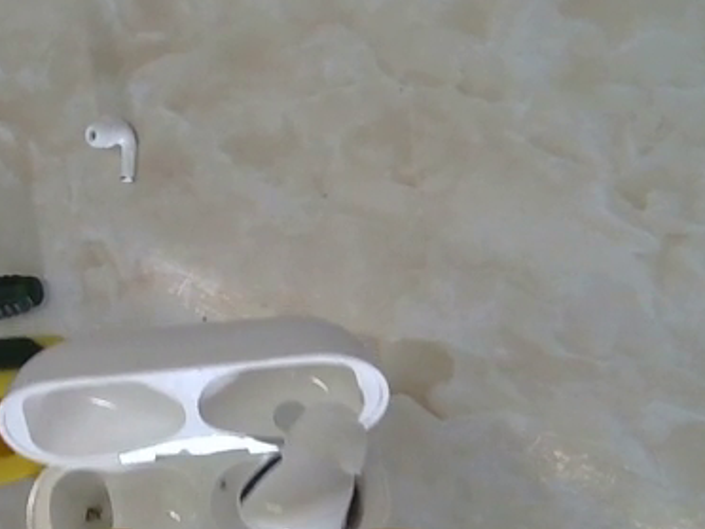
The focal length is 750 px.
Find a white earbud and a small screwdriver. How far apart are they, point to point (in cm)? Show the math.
White earbud: at (108, 133), depth: about 33.5 cm
Small screwdriver: at (12, 294), depth: about 33.8 cm
Offset in the image plane: about 8.5 cm
Depth offset = 33.8 - 33.5 = 0.3 cm
Straight-line distance = sqrt(offset in the image plane^2 + depth offset^2) = sqrt(8.5^2 + 0.3^2) = 8.5 cm
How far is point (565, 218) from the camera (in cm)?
29.0
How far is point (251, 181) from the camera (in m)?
0.33
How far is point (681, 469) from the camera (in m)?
0.27
